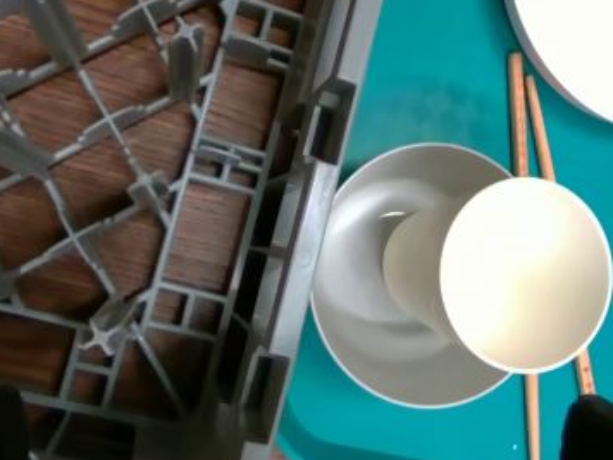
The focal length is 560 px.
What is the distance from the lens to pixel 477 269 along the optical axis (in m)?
0.218

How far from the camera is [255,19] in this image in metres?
0.276

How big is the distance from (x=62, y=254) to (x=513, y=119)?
0.247 metres

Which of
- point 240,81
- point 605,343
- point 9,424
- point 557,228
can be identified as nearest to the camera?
point 9,424

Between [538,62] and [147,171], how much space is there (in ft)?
0.710

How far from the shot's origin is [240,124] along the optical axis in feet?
0.922

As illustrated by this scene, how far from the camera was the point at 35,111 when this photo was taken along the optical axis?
260mm

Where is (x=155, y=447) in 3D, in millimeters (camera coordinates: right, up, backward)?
(-63, -91, -235)

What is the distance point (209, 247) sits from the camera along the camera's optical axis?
0.904 ft

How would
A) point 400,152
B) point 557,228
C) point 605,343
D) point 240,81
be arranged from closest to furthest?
point 557,228 → point 400,152 → point 240,81 → point 605,343

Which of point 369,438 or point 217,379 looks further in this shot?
point 369,438

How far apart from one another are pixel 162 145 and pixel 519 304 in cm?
17.7

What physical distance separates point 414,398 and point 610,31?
24.5 centimetres

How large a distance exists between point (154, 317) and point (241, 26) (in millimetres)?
148

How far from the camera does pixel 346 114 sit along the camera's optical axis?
0.191 m

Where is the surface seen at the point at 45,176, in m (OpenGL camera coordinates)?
(-0.115, 0.024, -0.244)

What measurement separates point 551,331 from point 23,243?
23.5 centimetres

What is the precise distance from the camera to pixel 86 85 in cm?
25.8

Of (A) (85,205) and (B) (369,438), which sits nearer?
(A) (85,205)

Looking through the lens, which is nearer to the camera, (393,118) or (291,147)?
(291,147)

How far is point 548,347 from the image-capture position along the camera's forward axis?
224 millimetres

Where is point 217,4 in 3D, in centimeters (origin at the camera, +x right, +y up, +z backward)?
(-4.3, 10.9, -26.7)

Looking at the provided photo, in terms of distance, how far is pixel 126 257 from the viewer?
266mm
